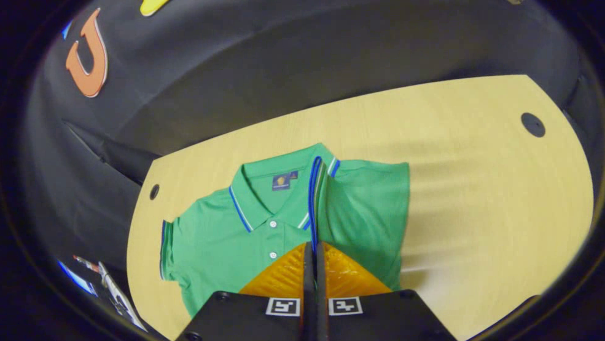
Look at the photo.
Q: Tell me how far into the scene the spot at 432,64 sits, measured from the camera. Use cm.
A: Depth: 22.4 centimetres.
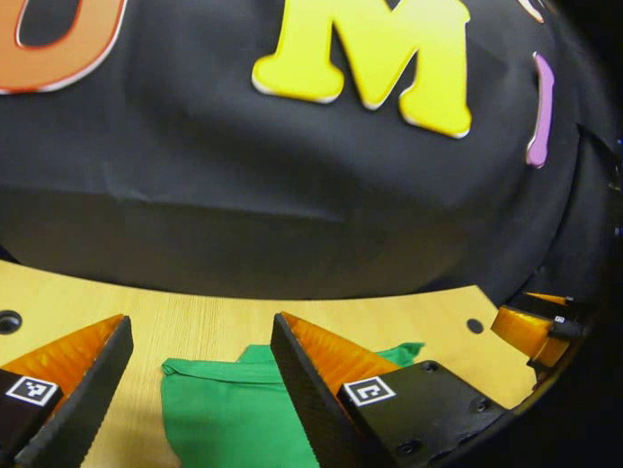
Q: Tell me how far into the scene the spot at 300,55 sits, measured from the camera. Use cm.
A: Depth: 27.4 centimetres.
